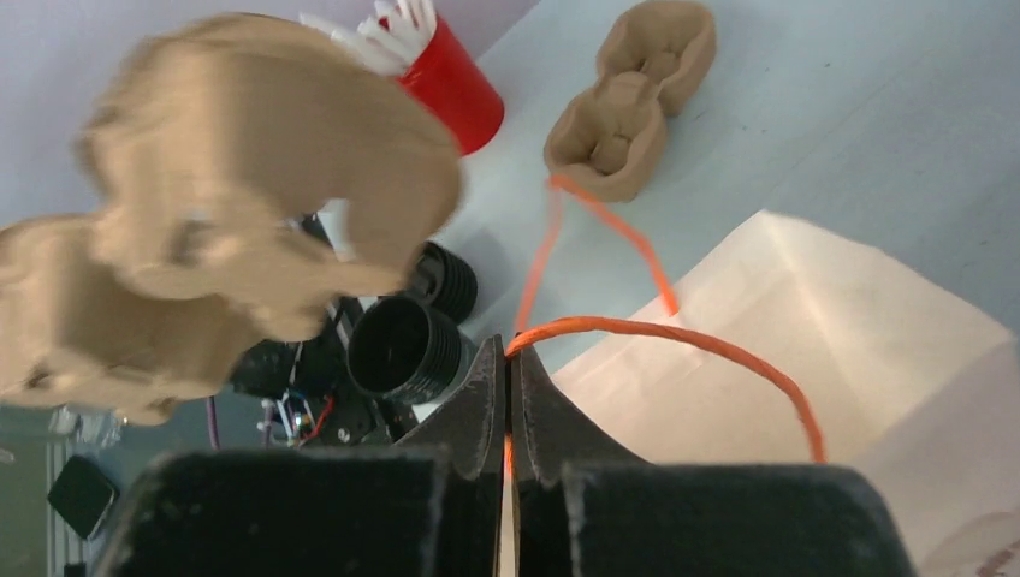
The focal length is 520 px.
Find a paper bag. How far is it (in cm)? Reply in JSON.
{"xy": [897, 357], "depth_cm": 38.8}
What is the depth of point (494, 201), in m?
0.621
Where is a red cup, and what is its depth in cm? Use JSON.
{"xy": [444, 81], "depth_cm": 56.7}
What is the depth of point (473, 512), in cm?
4.7
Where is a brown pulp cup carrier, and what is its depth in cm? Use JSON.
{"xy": [245, 129], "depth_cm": 12.7}
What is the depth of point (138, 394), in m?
0.198
